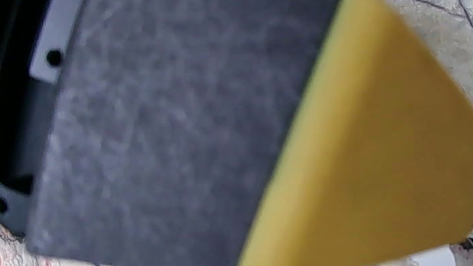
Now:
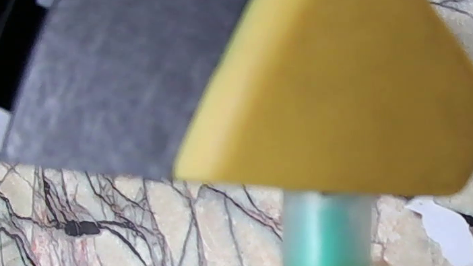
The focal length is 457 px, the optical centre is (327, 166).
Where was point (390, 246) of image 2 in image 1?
out of view
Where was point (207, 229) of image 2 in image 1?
hidden
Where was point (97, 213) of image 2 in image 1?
hidden
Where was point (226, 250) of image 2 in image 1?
out of view
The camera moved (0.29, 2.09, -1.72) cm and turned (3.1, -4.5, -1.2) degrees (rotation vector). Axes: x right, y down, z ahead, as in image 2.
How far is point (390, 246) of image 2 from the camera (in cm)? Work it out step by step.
In image 1: out of view, so can't triangulate
Depth by eye ≈ 24.1 cm
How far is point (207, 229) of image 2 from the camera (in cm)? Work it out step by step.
In image 1: hidden, so can't triangulate
Depth by eye ≈ 28.6 cm
